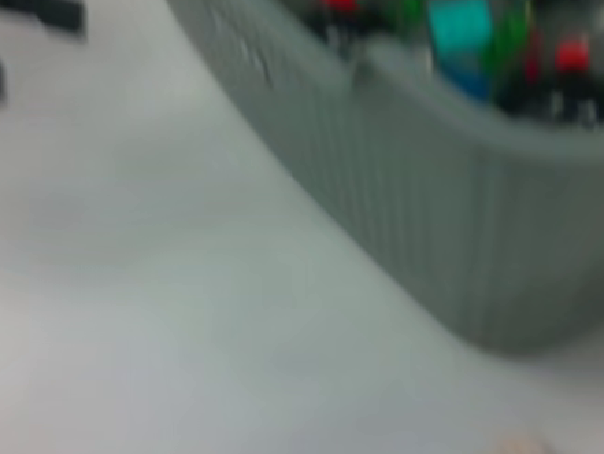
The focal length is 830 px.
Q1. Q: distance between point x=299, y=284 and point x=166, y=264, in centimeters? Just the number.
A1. 7.7

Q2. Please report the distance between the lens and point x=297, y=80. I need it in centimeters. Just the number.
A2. 33.1

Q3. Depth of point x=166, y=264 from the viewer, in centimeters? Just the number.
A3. 45.9

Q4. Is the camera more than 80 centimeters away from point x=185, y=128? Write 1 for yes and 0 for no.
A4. 0

